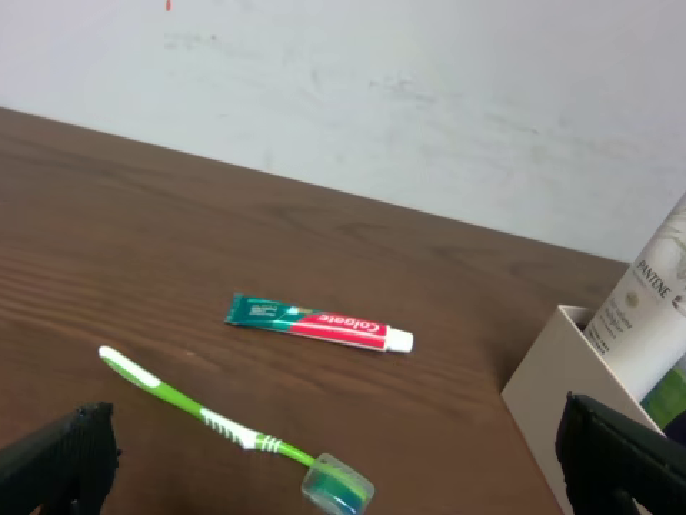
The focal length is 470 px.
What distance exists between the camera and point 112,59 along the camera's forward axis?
21.39 inches

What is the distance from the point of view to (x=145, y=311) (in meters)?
0.35

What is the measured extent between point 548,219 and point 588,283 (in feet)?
0.34

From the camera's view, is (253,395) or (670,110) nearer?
(253,395)

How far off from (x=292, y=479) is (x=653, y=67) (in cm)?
58.1

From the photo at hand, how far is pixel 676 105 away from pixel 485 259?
0.29 m

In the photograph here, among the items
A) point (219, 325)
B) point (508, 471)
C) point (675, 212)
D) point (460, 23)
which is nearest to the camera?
point (675, 212)

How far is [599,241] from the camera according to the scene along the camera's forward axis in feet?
2.14

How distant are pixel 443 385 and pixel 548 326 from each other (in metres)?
0.09

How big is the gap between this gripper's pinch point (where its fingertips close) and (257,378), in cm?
23.7

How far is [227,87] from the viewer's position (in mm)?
558

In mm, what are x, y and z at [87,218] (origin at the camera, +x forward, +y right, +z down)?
(426, -239, -37)

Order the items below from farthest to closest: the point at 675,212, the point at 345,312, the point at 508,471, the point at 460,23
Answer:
the point at 460,23
the point at 345,312
the point at 508,471
the point at 675,212

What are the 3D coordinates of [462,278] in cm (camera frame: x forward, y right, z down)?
(51.3, 13.0, 2.3)

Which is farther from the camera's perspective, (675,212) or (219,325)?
(219,325)

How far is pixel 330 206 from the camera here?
22.74 inches

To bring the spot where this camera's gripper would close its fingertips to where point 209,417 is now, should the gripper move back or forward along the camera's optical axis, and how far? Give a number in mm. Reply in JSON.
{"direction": "forward", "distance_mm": 180}

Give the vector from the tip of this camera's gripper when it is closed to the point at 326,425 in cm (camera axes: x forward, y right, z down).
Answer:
(20.8, -0.7, 7.6)

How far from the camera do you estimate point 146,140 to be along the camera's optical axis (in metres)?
0.59

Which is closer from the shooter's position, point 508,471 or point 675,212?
point 675,212

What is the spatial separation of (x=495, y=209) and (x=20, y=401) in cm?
56.0

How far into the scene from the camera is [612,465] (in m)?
0.08

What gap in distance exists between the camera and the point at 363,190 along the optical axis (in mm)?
624

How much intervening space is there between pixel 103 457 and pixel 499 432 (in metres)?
0.31

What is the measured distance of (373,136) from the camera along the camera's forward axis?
585 millimetres

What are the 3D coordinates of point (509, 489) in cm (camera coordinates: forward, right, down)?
(29.8, 10.6, 14.9)

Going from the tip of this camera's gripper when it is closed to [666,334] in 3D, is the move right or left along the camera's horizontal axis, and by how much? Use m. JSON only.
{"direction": "right", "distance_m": 0.182}
